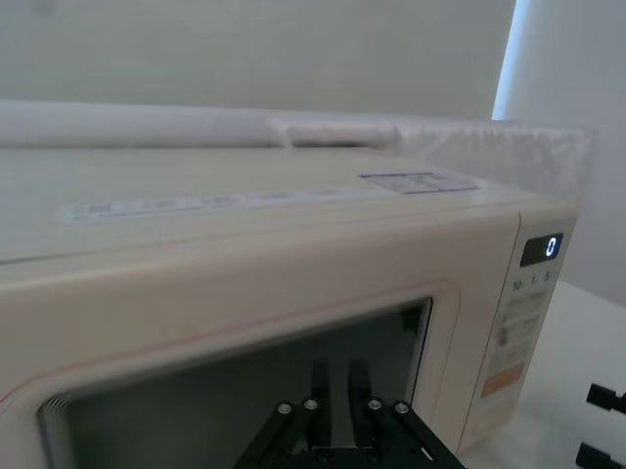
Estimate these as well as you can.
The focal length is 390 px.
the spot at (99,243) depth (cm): 16.8
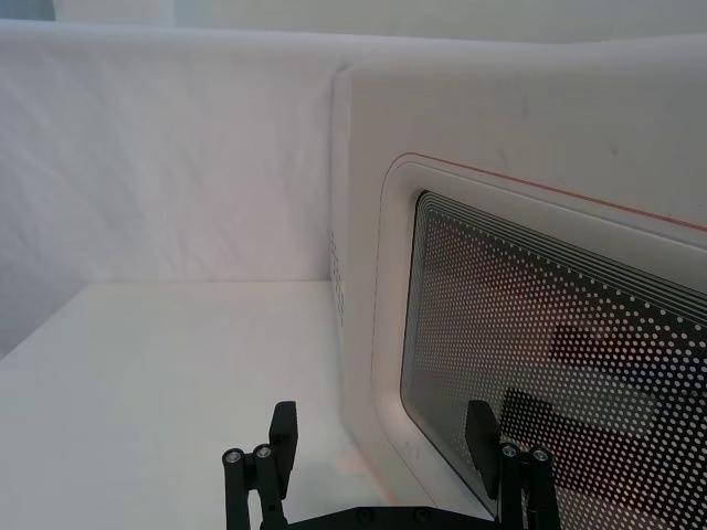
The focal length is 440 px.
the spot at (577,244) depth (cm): 13.5
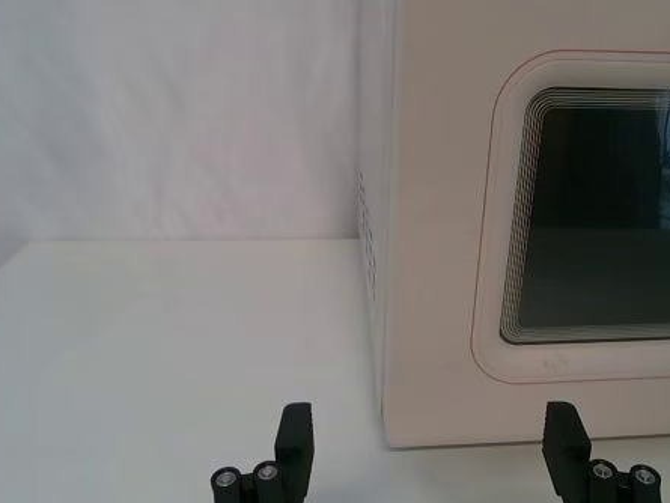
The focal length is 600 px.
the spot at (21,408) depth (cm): 37.4
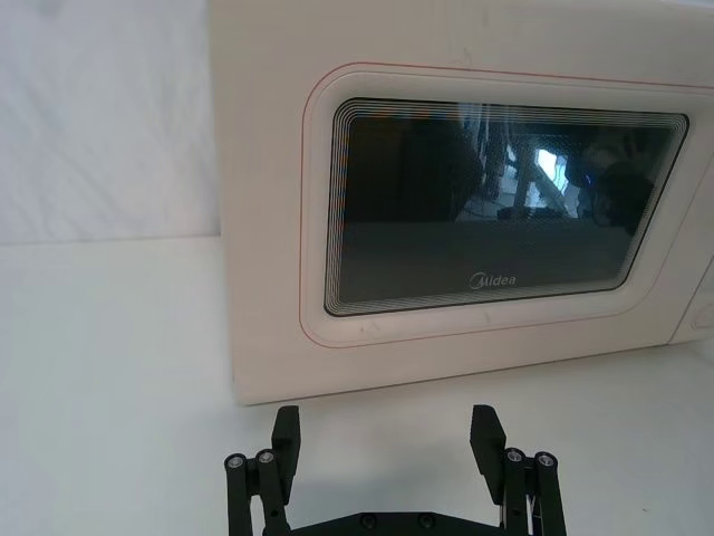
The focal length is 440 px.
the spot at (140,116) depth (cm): 44.8
